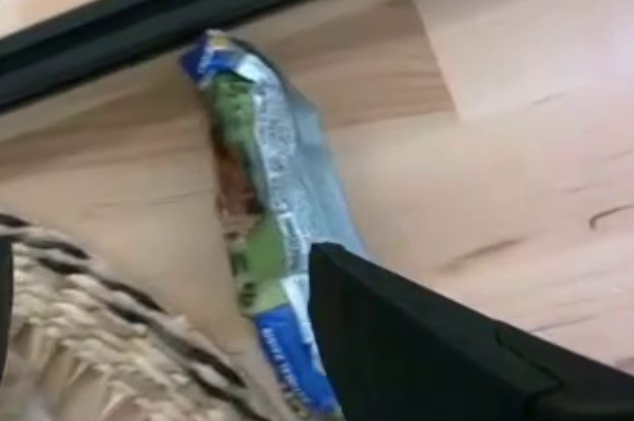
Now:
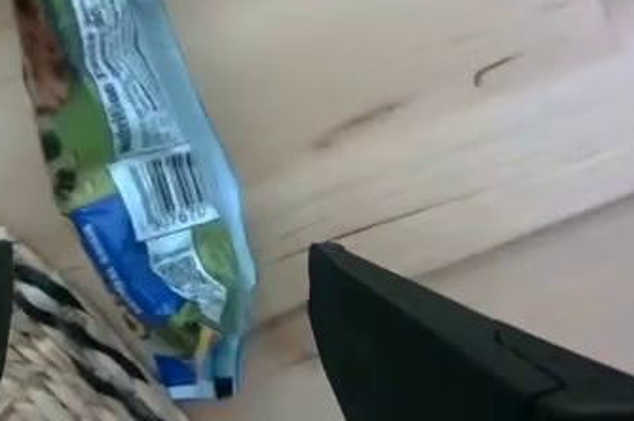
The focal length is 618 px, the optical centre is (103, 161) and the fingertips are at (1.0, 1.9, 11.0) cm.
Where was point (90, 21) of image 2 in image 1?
[274, 168]
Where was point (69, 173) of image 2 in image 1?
[251, 284]
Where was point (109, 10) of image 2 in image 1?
[286, 156]
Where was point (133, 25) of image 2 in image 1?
[301, 165]
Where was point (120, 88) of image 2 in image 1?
[294, 220]
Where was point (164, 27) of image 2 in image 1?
[325, 166]
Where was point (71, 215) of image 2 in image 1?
[252, 318]
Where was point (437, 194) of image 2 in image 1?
[554, 317]
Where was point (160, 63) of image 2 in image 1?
[321, 195]
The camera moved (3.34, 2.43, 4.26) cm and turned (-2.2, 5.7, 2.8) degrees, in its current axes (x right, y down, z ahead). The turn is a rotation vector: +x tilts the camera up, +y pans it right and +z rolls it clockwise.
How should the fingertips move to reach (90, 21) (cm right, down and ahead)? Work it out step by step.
Match in image 1: (274, 168)
Lens distortion: small
With the camera's turn undone = (274, 168) rotated by (2.2, -5.7, -2.8) degrees = (209, 138)
Parallax in x = 209 − 90 = 119 px
Pixels from centre = 209 − 103 = 106 px
Depth = (focal length × move right − pixels from centre × move ahead) / parallax = (618 × 3.34 − 106 × 4.26) / 119 = (2064.12 − 451.56) / 119 = 1612.56 / 119 = 13.6 cm
Right of the camera = (x − centre x) × depth / focal length = (90 − 103) × 13.6 / 618 = -0.3 cm
Down from the camera = (y − centre y) × depth / focal length = (21 − 161) × 13.6 / 618 = -3.1 cm
Offset = (right, down, depth) − fingertips = (-0.3, -3.1, 13.6) − (1.0, 1.9, 11.0) = (-1.3, -5.0, 2.6) cm
Between the fingers? no
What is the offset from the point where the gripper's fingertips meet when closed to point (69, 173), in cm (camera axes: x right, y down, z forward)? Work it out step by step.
Match in image 1: (251, 284)
Lens distortion: small
With the camera's turn undone = (251, 284) rotated by (2.2, -5.7, -2.8) degrees = (192, 252)
Parallax in x = 192 − 69 = 123 px
Pixels from centre = 192 − 103 = 89 px
Depth = (focal length × move right − pixels from centre × move ahead) / parallax = (618 × 3.34 − 89 × 4.26) / 123 = (2064.12 − 379.14) / 123 = 1684.98 / 123 = 13.7 cm
Right of the camera = (x − centre x) × depth / focal length = (69 − 103) × 13.7 / 618 = -0.8 cm
Down from the camera = (y − centre y) × depth / focal length = (173 − 161) × 13.7 / 618 = 0.3 cm
Offset = (right, down, depth) − fingertips = (-0.8, 0.3, 13.7) − (1.0, 1.9, 11.0) = (-1.8, -1.6, 2.7) cm
Between the fingers? no
